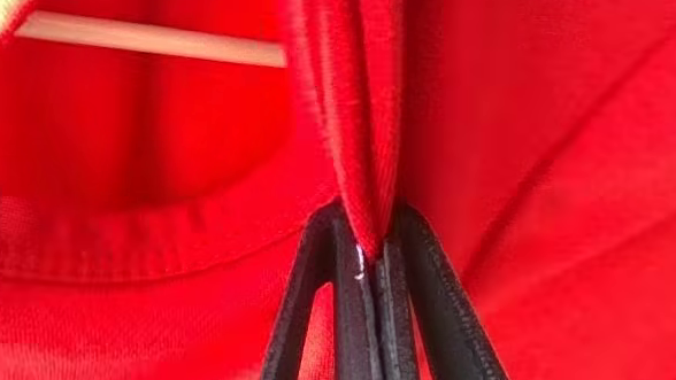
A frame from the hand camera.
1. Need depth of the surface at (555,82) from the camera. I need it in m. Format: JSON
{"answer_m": 0.14}
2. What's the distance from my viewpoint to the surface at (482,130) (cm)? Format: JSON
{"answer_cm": 14}
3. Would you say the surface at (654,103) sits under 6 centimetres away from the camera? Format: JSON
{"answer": false}
